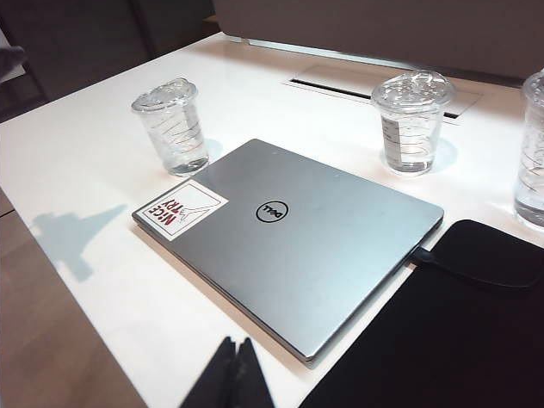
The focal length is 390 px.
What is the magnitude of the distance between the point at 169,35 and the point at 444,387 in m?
3.15

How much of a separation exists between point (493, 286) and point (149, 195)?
0.46m

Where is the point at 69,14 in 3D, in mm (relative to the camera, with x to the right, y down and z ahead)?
(-1274, -1194, 2474)

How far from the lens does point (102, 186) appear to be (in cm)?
63.3

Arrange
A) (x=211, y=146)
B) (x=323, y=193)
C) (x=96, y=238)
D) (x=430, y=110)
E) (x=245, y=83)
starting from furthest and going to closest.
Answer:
1. (x=245, y=83)
2. (x=211, y=146)
3. (x=96, y=238)
4. (x=323, y=193)
5. (x=430, y=110)

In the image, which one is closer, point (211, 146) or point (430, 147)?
point (430, 147)

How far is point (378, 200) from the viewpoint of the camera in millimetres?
460

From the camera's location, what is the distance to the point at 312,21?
873 mm

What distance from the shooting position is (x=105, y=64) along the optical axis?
274.1 cm

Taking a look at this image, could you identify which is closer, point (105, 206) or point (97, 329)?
point (97, 329)

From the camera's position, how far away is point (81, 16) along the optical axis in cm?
252.7

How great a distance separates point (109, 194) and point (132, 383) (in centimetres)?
33.6

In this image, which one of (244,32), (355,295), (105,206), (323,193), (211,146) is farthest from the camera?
(244,32)

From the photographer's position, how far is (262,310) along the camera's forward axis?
14.53 inches

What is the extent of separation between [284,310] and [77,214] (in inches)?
14.91

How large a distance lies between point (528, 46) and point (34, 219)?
2.606 ft

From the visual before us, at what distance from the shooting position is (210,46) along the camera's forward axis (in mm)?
1142

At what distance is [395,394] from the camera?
297 millimetres

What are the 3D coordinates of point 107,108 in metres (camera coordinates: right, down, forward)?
(-0.376, -0.217, 0.899)

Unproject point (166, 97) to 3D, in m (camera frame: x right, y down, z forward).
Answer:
(-0.148, -0.149, 0.552)

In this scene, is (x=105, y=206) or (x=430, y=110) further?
(x=105, y=206)

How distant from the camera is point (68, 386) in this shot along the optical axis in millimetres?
1126

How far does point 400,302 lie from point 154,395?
9.17 inches
